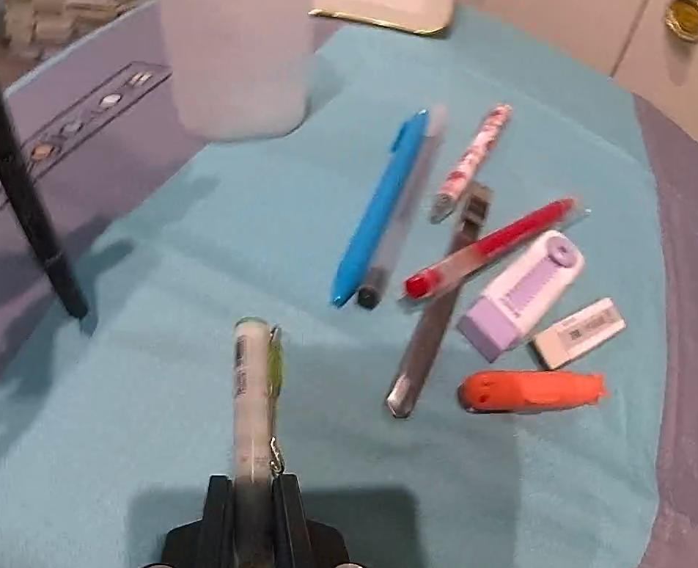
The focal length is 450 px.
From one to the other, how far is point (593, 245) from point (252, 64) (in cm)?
18.7

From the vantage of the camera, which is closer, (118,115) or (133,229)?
(133,229)

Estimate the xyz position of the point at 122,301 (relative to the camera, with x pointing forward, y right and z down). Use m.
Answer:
(0.151, -0.082, 0.004)

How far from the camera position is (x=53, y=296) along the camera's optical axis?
0.484 ft

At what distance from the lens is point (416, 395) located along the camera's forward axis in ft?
0.486

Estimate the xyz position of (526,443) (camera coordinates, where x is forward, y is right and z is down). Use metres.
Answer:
(0.147, 0.066, 0.053)

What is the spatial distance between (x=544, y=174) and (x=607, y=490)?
0.562 feet

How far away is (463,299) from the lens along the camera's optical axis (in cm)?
17.8

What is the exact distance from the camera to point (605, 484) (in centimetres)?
14.3

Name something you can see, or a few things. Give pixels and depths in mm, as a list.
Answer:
- frosted cup [234, 39]: 167 mm

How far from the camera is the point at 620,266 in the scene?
0.214 meters

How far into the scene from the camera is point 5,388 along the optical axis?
12.4 centimetres

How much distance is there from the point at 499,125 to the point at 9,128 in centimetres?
24.5

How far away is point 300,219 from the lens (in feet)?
0.614

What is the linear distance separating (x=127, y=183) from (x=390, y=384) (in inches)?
5.68

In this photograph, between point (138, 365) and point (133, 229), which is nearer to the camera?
point (138, 365)

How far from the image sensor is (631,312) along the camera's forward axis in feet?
0.646

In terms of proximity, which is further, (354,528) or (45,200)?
(45,200)
